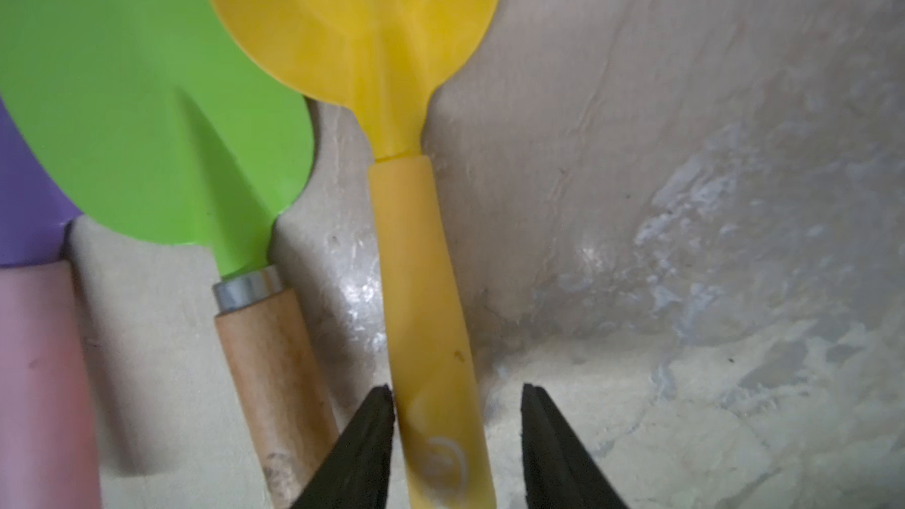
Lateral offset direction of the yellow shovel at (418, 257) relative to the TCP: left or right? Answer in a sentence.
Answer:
The yellow shovel at (418, 257) lies to the gripper's left.
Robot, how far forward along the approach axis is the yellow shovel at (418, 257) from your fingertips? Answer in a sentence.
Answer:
The approach depth from the fingertips to the yellow shovel at (418, 257) is about 0.011 meters.
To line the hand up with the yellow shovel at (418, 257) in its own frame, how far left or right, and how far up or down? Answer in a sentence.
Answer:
The alignment correction needed for the yellow shovel at (418, 257) in the gripper's frame is 0.010 meters to the left and 0.040 meters up.
